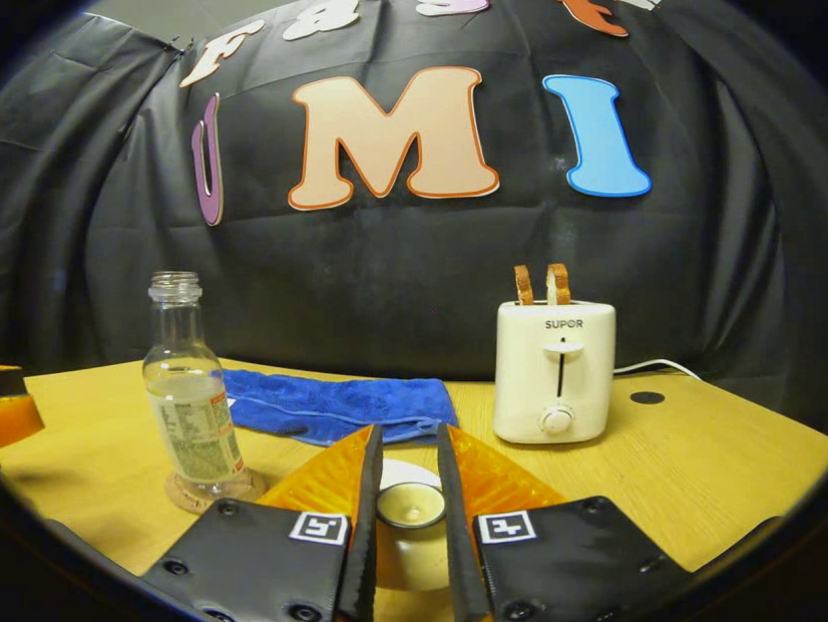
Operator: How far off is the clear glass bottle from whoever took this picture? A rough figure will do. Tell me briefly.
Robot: Depth: 17 cm.
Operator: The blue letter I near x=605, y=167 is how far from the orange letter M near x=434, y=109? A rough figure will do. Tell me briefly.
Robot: Looks like 34 cm.
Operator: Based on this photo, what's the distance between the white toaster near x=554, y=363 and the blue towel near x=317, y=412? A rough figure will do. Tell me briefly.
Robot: approx 28 cm
